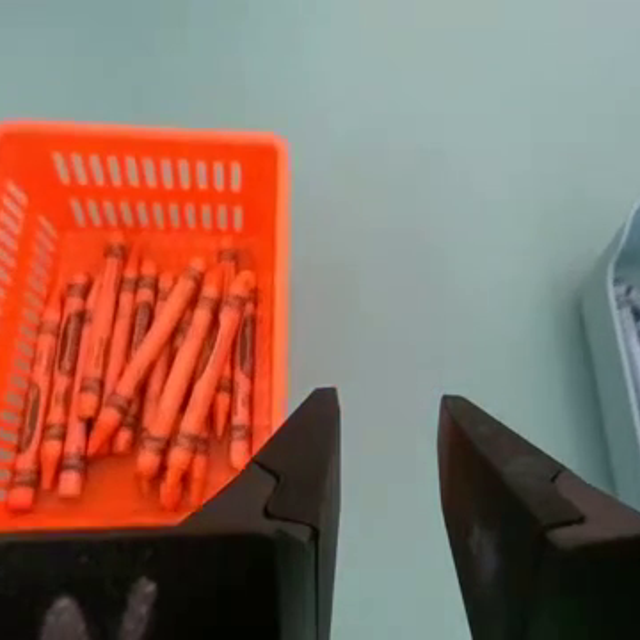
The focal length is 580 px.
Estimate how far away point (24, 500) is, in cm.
21.1
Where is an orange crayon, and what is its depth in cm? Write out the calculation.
Position in the image: (75, 292)
Edge pixels: (47, 490), (78, 275)
Size in the image = sqrt((78 - 47)**2 + (490 - 275)**2) = 217 px
Real size ~ 8.9 cm
Distance = focal length * real size / size in the image = 580 * 8.9 / 217 = 23.8 cm
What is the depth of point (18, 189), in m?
0.23
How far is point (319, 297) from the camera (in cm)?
26.6
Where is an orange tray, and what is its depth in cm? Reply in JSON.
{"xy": [175, 187], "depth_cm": 24.6}
